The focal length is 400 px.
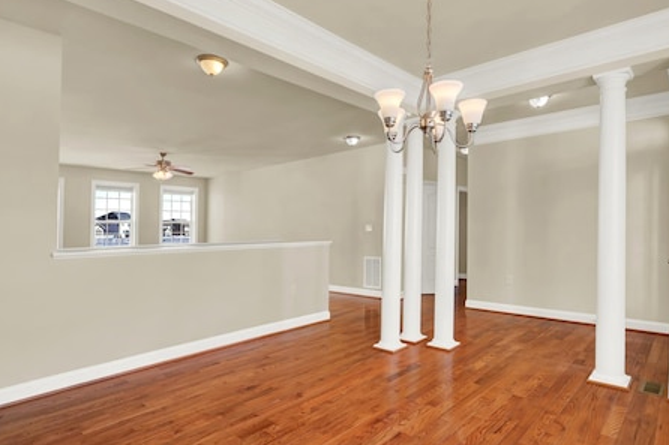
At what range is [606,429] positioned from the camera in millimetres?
2441

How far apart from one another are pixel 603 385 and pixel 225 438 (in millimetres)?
2906

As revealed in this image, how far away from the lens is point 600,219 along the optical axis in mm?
3297

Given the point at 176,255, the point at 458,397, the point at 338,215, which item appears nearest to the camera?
the point at 458,397

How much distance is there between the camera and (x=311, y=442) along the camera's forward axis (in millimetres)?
2327

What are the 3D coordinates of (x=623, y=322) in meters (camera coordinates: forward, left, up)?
(3.24, -2.42, -0.84)

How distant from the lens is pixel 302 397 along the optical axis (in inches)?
116

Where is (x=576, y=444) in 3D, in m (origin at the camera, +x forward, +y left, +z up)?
(2.27, -1.43, -1.30)

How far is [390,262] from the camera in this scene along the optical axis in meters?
4.28

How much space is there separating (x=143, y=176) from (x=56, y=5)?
8515 mm

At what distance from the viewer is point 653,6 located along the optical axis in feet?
8.94

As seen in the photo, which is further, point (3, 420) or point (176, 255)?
point (176, 255)

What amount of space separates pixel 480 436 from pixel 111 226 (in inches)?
409

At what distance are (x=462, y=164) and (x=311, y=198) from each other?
3269mm

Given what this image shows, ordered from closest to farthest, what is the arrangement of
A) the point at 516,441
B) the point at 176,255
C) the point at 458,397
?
the point at 516,441 < the point at 458,397 < the point at 176,255

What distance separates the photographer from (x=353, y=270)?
7.60 meters

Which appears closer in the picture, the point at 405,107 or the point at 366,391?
the point at 366,391

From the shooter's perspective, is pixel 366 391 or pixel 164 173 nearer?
pixel 366 391

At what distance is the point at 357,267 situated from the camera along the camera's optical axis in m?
7.53

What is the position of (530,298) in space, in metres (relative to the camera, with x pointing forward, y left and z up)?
(5.57, -2.80, -1.09)

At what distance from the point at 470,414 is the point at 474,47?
2.90 metres

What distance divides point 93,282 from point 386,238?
275 cm

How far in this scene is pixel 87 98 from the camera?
15.5 ft
